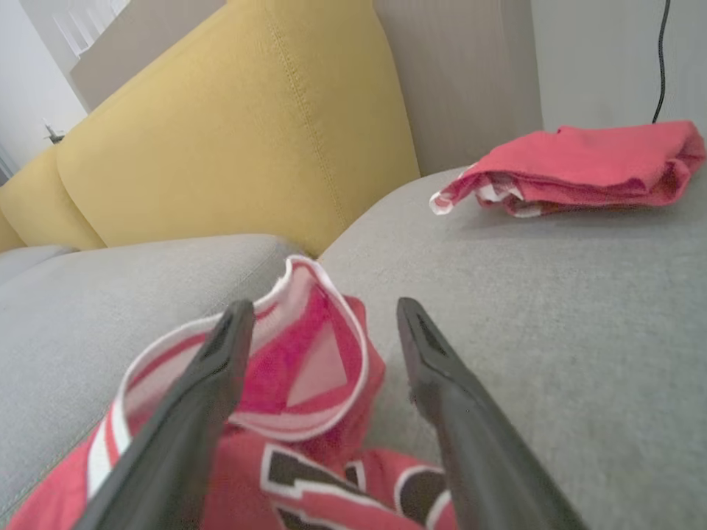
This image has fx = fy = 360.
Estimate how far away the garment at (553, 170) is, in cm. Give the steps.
Real size ≈ 17.3 cm
Edges: (455, 179), (705, 158)
Size in pixels = √((705 - 455)² + (179 - 158)²) = 251 px
Depth = focal length × real size / size in pixels = 360 × 17.3 / 251 = 24.8 cm
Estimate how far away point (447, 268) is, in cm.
26.1
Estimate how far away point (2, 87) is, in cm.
170.8
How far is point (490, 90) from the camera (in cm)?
62.3
